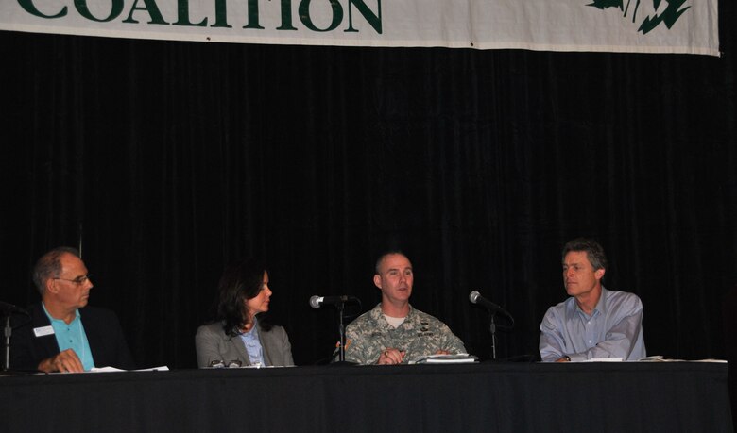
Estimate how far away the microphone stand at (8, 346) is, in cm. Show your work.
Opposite edges: (7, 315), (7, 371)
Physical span parallel to the image plane ≈ 19.7 cm
Span in the image = 371 - 315 = 56 px
Focal length ≈ 1000 px
Distance from the camera = focal length × physical span / span in the image = 1000 × 19.7 / 56 = 351.8 cm
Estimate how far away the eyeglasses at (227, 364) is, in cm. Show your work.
Opposite edges: (209, 364), (242, 364)
Physical span parallel to the image plane ≈ 12.3 cm
Span in the image = 242 - 209 = 33 px
Distance from the camera = focal length × physical span / span in the image = 1000 × 12.3 / 33 = 372.7 cm
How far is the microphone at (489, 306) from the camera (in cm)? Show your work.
Opposite edges: (468, 296), (511, 315)
Physical span parallel to the image plane ≈ 18.9 cm
Span in the image = √((511 - 468)² + (315 - 296)²) = 47 px
Distance from the camera = focal length × physical span / span in the image = 1000 × 18.9 / 47 = 402.1 cm
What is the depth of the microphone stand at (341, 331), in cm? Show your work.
Opposite edges: (341, 300), (340, 361)
Physical span parallel to the image plane ≈ 24.6 cm
Span in the image = √((341 - 340)² + (361 - 300)²) = 61 px
Distance from the camera = focal length × physical span / span in the image = 1000 × 24.6 / 61 = 403.3 cm
